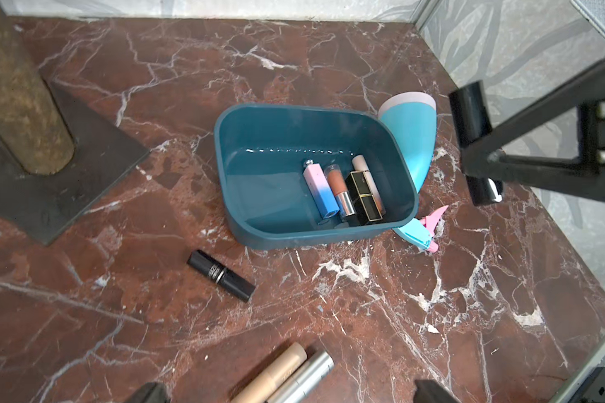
Which way to the beige tube located at [269, 380] from the tool tip, left or right? Reply in plain English.
Looks like left.
Does the TCP fall short of the beige tube located at [269, 380] after 9 centimeters along its heading?
yes
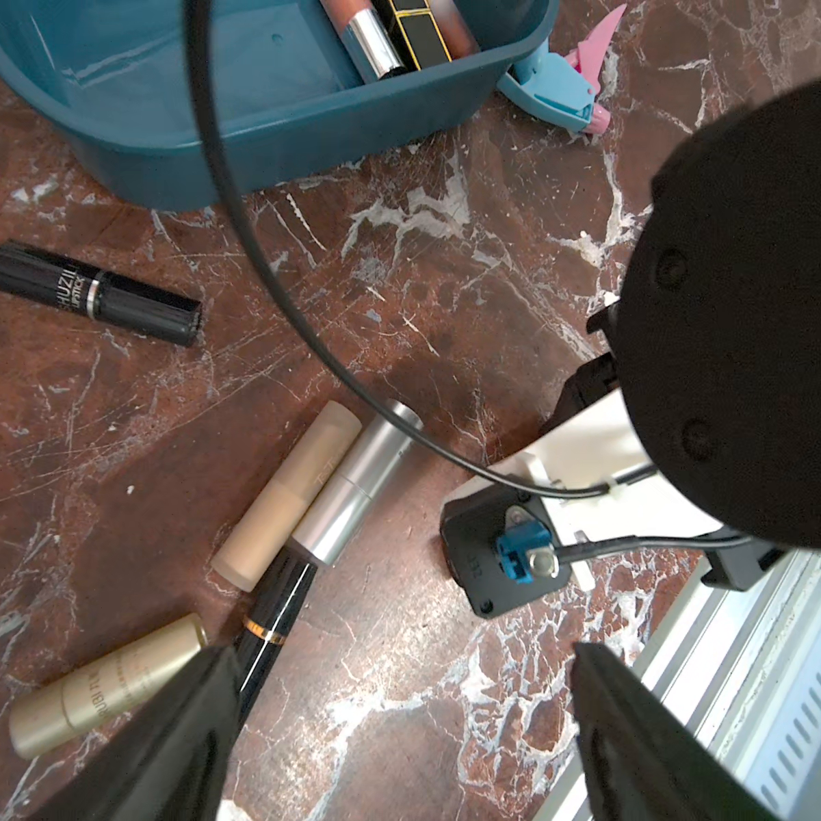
Which way to the beige tube located at [270, 520] from the tool tip, left or right? Reply in plain English.
Looks like left.
Does the TCP fall short of the silver tube located at [334, 517] after 24 centimeters along its heading?
no
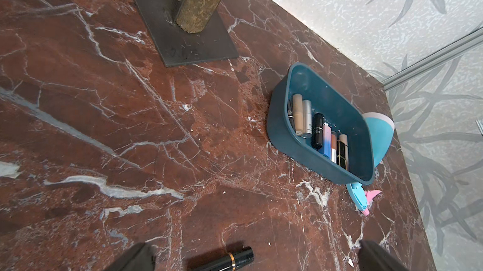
Which way to the teal storage box located at [302, 81] from the tool tip, left or right? Reply in plain English.
Looks like right.
Does the TCP fall short of the teal storage box located at [302, 81] after 20 centimeters along its heading?
yes
